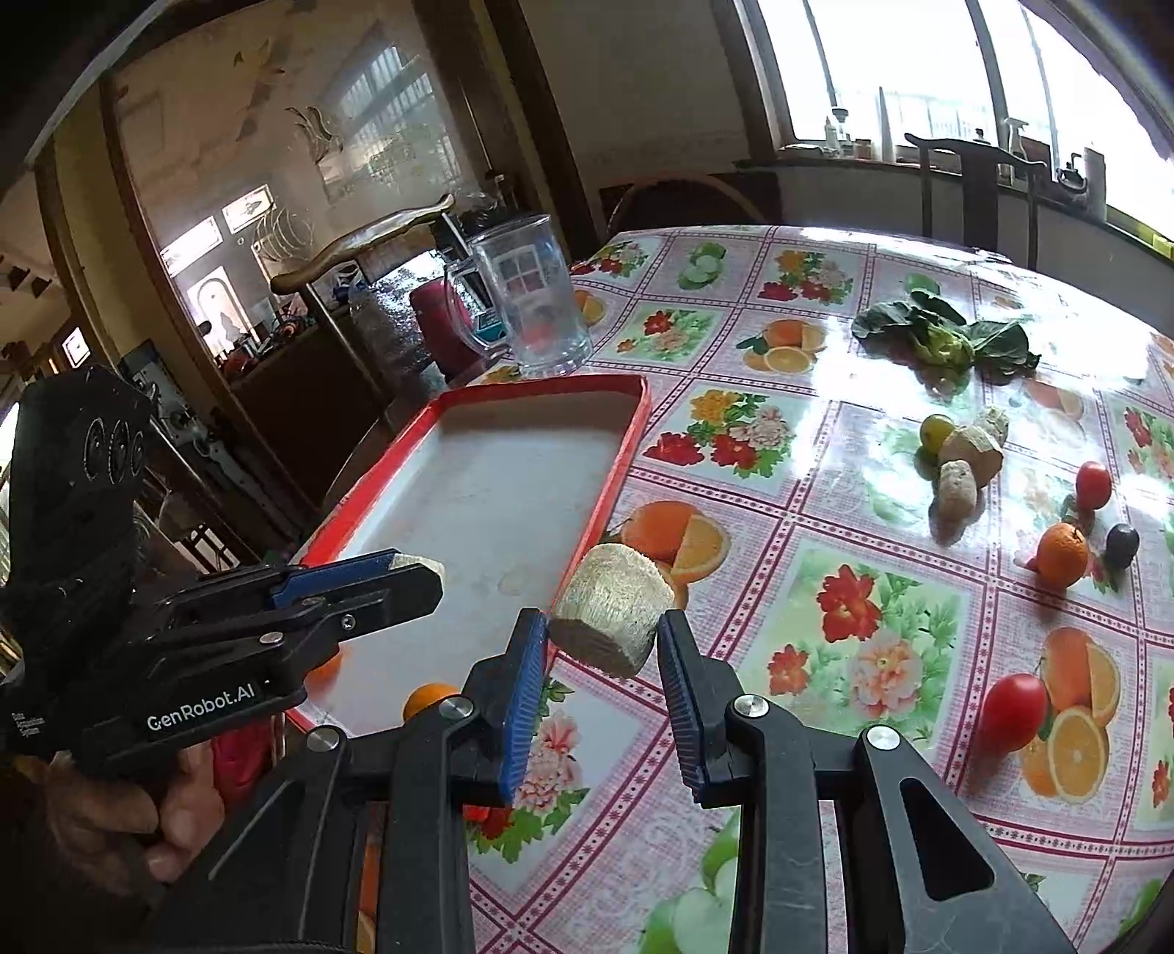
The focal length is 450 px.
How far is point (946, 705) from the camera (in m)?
0.138
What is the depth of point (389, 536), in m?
0.316
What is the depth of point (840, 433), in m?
0.269
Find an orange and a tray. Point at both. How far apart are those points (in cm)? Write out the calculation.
Orange: at (703, 551), depth ≈ 23.6 cm
Tray: at (499, 485), depth ≈ 32.1 cm
Gap across the image ≈ 13.3 cm
Depth gap = 32.1 − 23.6 = 8.5 cm
Straight-line distance = √(gap across the image² + depth gap²) = √(13.3² + 8.5²) = 15.8 cm
